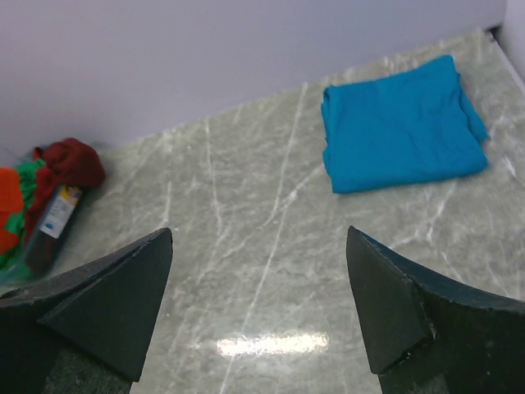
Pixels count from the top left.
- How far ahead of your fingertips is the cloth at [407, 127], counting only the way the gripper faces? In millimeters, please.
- 312 mm
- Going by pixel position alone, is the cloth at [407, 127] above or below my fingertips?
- Above
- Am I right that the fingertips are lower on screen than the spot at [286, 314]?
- No
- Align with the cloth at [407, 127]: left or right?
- Right
